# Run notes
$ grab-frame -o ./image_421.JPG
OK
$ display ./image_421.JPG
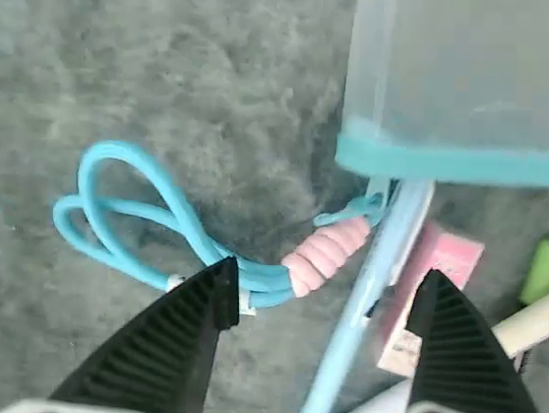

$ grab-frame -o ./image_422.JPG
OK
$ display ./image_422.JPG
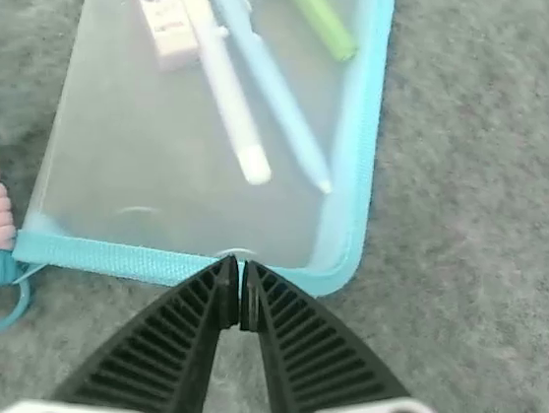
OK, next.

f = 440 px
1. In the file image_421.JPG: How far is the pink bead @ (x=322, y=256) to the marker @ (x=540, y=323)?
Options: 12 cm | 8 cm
8 cm
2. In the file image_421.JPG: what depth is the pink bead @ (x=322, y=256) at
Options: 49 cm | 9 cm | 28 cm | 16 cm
16 cm
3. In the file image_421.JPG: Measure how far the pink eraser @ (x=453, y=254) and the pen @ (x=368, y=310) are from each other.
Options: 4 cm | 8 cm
4 cm
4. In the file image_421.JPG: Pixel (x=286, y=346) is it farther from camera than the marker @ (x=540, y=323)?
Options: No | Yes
Yes
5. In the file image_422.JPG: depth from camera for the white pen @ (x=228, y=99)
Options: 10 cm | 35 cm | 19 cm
19 cm
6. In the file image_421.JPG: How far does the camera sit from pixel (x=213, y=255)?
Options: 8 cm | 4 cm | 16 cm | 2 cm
16 cm
